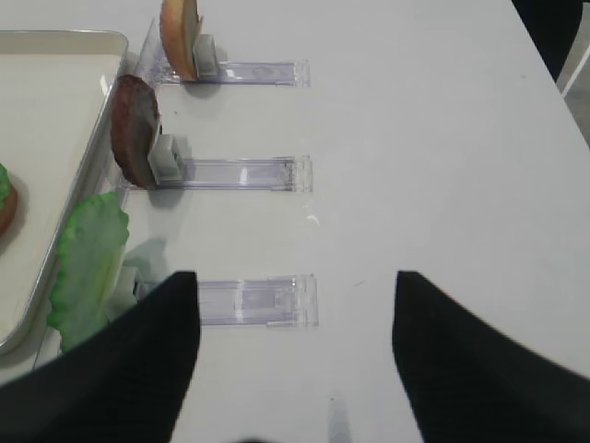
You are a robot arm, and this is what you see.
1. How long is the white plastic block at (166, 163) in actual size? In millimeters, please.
40 millimetres.
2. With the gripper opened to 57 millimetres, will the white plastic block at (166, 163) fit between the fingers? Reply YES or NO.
YES.
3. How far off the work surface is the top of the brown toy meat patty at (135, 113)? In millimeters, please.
96 millimetres.
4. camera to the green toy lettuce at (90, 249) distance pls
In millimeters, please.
274 millimetres.
